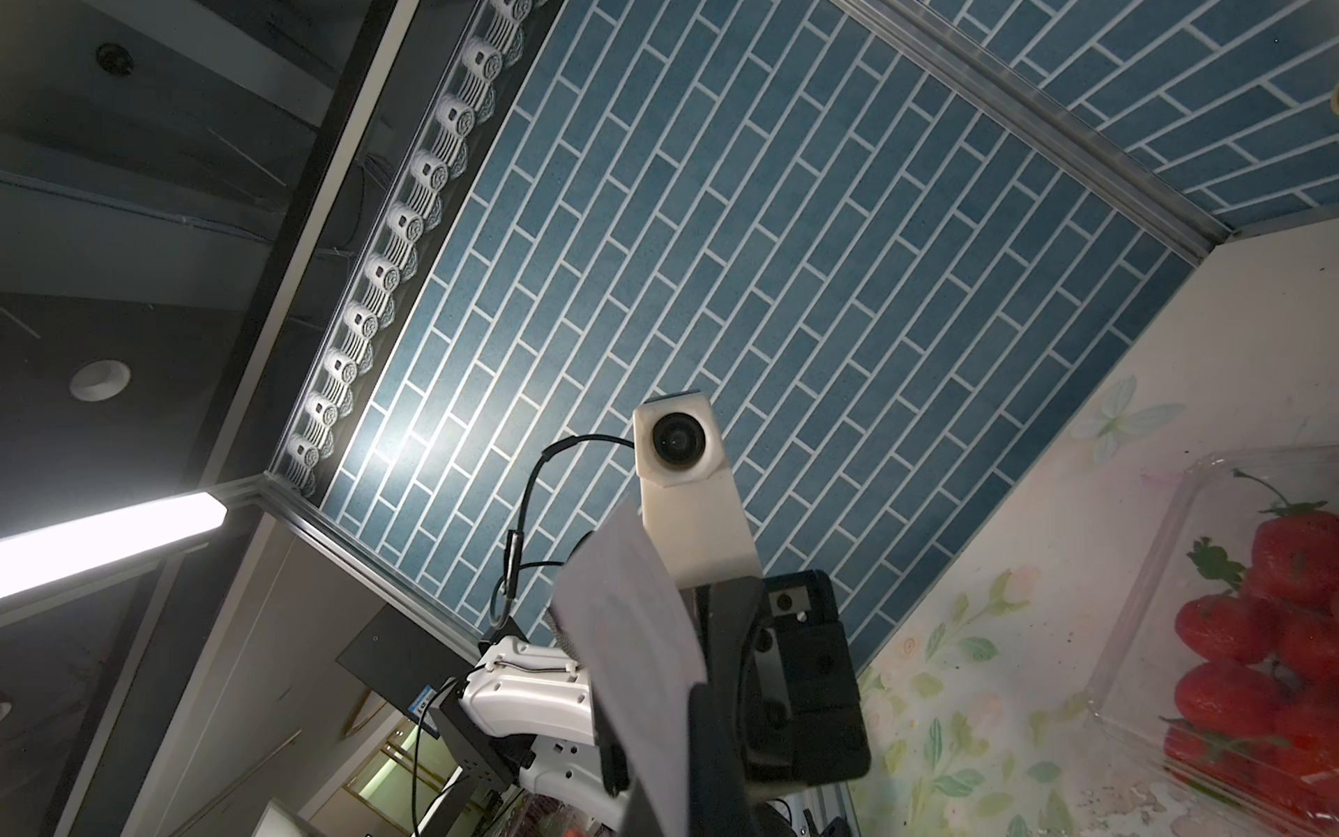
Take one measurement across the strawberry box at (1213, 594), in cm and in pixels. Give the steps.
Physical size ≈ 20.3 cm
Edge pixels: (1213, 455), (1213, 798)
Size in pixels = 798 - 455 = 343 px
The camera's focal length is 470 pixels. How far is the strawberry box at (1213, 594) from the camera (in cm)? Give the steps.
Depth = focal length * physical size / size in pixels = 470 * 20.3 / 343 = 27.8 cm
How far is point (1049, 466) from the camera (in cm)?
56.3
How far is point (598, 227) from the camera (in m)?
0.672
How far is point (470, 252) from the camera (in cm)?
70.5
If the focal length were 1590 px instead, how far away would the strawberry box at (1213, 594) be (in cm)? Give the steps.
Depth = focal length * physical size / size in pixels = 1590 * 20.3 / 343 = 94.1 cm
